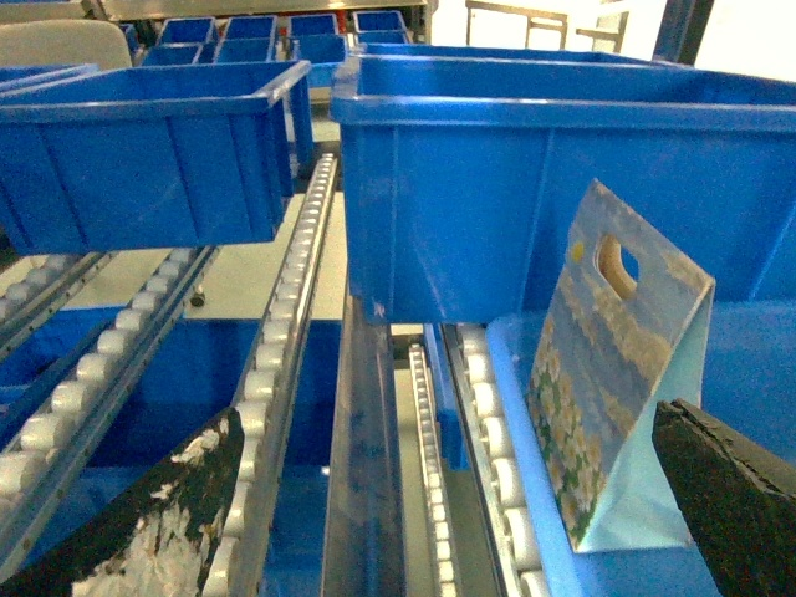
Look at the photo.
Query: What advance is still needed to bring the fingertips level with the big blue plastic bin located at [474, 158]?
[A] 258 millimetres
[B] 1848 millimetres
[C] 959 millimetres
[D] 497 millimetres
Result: A
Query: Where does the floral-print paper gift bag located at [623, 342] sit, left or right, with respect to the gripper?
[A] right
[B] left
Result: A
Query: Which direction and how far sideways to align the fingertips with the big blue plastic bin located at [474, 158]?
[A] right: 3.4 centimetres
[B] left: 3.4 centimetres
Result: A
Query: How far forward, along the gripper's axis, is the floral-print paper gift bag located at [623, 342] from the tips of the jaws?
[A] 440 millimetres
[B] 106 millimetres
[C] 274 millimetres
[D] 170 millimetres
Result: B
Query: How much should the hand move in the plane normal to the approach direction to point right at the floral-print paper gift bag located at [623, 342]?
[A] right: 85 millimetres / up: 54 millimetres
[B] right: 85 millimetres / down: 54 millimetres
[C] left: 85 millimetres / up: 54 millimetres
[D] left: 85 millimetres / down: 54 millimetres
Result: B
